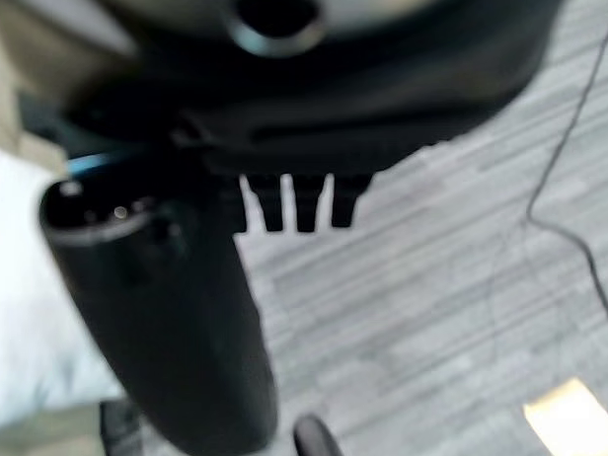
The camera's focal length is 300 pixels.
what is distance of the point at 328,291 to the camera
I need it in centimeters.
Roughly 66.2 cm from the viewpoint.
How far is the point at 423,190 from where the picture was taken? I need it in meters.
Depth: 0.744 m.
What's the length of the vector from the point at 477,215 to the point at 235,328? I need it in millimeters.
The distance is about 738 mm.
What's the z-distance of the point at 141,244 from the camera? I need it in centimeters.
The point at 141,244 sits about 6.1 cm away.
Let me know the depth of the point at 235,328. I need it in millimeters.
Close to 85 mm.
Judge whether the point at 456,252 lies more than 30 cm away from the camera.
yes
